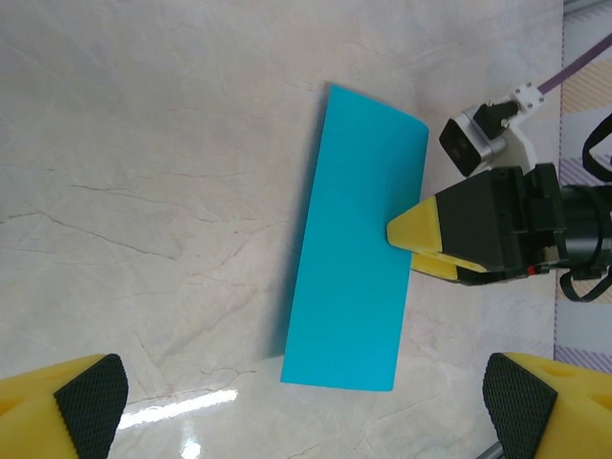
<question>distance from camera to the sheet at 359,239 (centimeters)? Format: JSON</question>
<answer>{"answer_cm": 25.4}</answer>
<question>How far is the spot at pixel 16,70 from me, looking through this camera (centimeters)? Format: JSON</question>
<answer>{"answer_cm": 14.3}</answer>
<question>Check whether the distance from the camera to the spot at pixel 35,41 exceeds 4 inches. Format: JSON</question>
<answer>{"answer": true}</answer>
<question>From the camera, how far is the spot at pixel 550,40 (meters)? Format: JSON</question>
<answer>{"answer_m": 0.613}</answer>
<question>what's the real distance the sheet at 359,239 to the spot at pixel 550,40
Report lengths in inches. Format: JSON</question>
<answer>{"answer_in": 23.9}</answer>
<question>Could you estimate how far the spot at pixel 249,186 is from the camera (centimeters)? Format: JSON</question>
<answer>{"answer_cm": 21.5}</answer>
